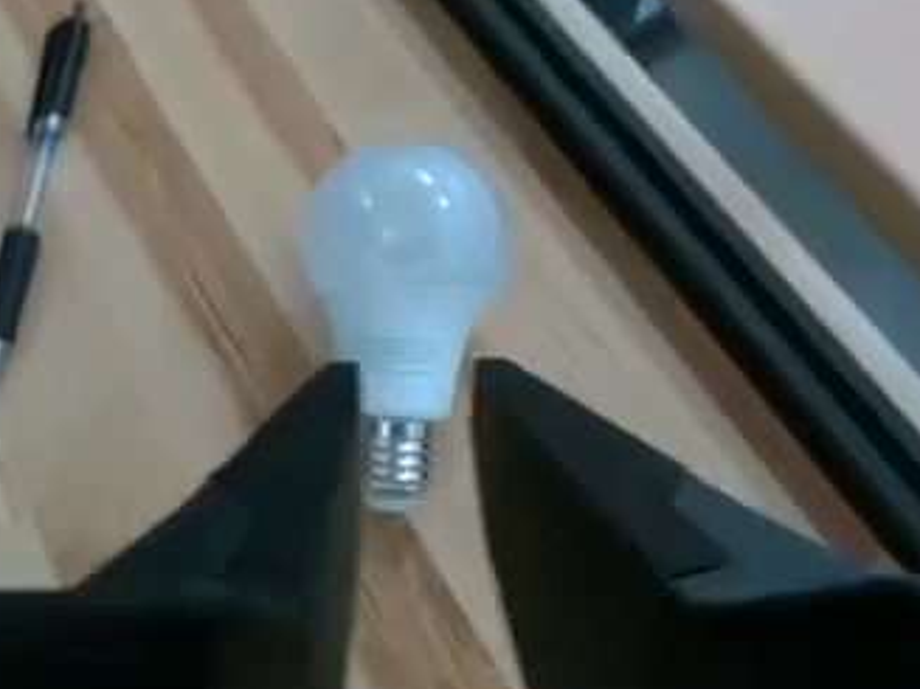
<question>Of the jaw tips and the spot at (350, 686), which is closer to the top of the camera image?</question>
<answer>The jaw tips are closer to the top edge than the spot at (350, 686).</answer>
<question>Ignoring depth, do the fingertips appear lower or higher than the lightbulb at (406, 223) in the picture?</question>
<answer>In the picture, the fingertips appear lower than the lightbulb at (406, 223).</answer>
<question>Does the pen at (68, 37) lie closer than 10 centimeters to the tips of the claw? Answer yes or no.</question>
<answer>no</answer>
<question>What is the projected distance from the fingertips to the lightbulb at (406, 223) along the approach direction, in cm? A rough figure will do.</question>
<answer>Around 14 centimeters forward.</answer>
